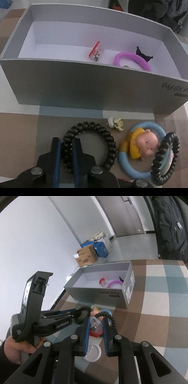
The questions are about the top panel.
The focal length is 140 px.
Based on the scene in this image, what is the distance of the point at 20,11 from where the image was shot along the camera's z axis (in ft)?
0.74

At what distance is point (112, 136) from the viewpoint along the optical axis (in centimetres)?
12.9

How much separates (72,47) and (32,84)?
100mm

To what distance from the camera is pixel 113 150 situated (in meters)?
0.12

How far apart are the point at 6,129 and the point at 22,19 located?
106 mm

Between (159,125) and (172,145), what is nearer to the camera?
(172,145)

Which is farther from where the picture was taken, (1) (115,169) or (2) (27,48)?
(2) (27,48)

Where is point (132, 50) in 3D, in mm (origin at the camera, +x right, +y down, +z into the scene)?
(56, -62, 195)

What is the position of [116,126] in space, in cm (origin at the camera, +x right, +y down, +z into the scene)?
(2.2, 3.1, 13.5)

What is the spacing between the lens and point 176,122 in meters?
0.16

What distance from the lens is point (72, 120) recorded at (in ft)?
0.44

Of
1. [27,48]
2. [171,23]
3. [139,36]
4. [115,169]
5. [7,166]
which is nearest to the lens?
[7,166]

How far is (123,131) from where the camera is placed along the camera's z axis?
0.461 feet

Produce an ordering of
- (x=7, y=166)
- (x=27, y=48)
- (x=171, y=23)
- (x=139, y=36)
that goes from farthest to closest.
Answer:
(x=171, y=23), (x=139, y=36), (x=27, y=48), (x=7, y=166)

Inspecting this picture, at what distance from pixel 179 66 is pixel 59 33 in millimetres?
153

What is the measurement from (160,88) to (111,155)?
72 mm

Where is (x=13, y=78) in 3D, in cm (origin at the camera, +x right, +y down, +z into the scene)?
(-6.0, -1.3, 9.7)

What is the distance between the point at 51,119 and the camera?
5.15 inches

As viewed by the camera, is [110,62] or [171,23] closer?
[110,62]

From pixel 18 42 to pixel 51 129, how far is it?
3.40 inches

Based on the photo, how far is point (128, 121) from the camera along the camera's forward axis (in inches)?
5.83

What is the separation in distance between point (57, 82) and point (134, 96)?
6.8cm

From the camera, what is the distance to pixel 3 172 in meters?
0.09
